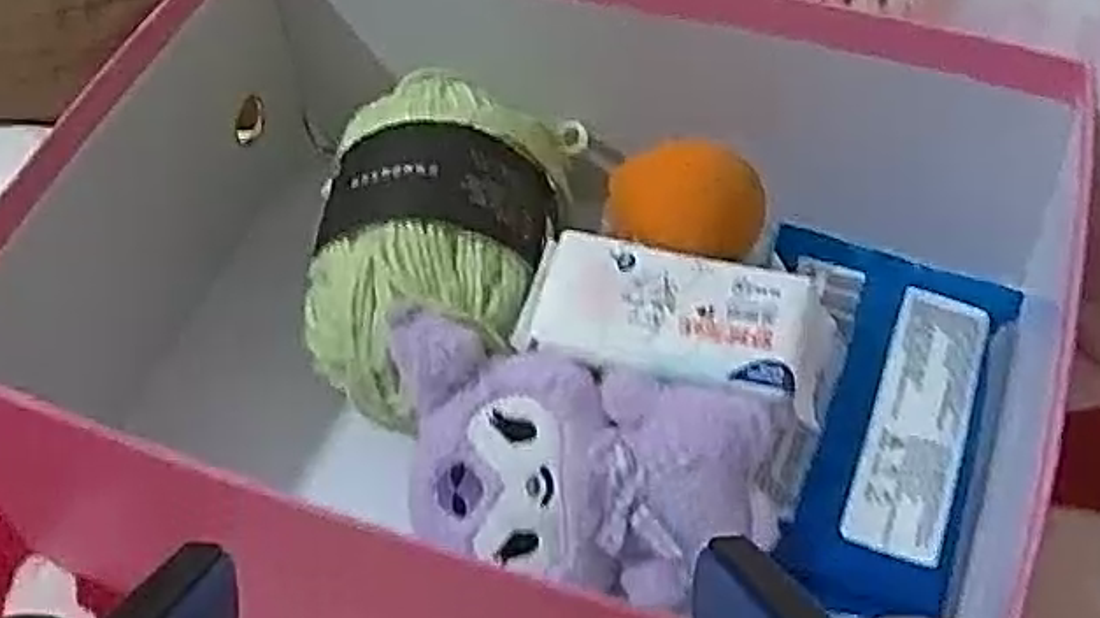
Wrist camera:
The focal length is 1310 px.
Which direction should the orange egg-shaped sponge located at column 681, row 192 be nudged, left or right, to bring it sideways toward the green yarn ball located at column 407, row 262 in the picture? left
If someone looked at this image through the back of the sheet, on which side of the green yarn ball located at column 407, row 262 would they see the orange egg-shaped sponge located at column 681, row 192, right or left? left
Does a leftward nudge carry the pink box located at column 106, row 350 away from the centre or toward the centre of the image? away from the centre
